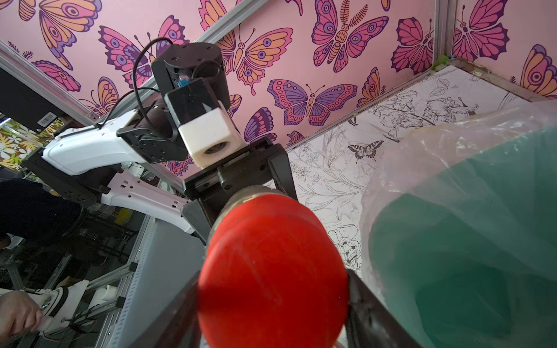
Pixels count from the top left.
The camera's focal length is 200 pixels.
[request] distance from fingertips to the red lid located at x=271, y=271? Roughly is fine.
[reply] 1 in
